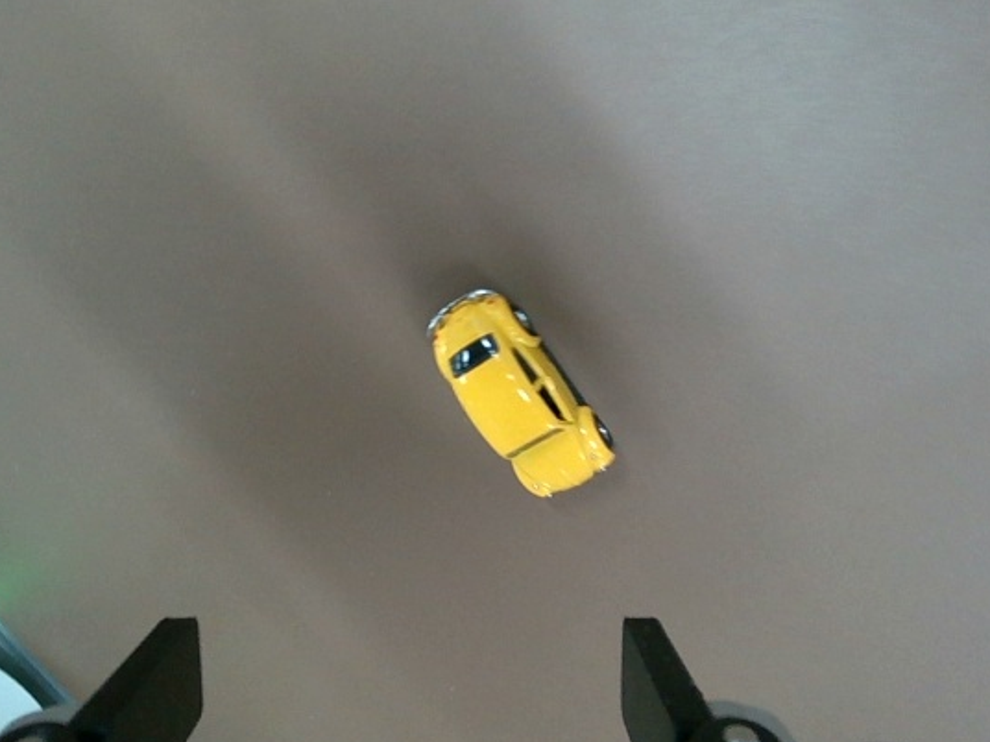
* **required jaw opening for the yellow beetle car (millimetres):** 47
* **the yellow beetle car major axis length (millimetres):** 104
* **distance camera to the yellow beetle car (millimetres):** 318
